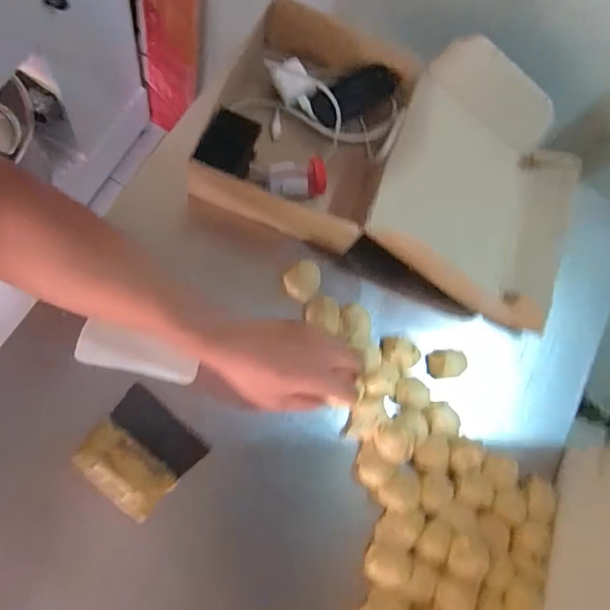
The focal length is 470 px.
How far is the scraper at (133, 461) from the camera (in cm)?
47.8
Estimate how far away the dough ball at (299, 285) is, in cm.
54.8
